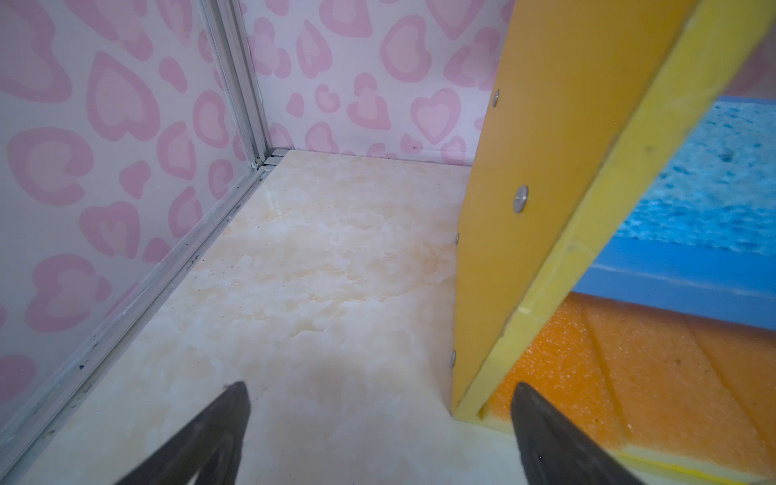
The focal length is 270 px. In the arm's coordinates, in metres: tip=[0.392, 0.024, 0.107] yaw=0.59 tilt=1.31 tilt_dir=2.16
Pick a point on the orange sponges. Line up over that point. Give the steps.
Orange sponges: at (608, 378)
Going straight down, the gripper lands at: (372, 470)
Gap right in the image ≈ 0.146 m
Gap up in the image ≈ 0.036 m
Image right, in the arm's axes = (cos(yaw), sin(yaw)) = (cos(0.59), sin(0.59)) = (0.831, 0.556)
Image up, in the arm's axes = (-sin(yaw), cos(yaw)) = (-0.556, 0.831)
Move = gap right · image right + gap up · image up = 0.146 · (0.831, 0.556) + 0.036 · (-0.556, 0.831) = (0.101, 0.111) m
New position = tip + move = (0.392, 0.024) + (0.101, 0.111) = (0.493, 0.135) m
Distance to move = √(0.101² + 0.111²) = 0.150 m
Lined up already (within 0.02 m)? 0.150 ≥ 0.02, so no
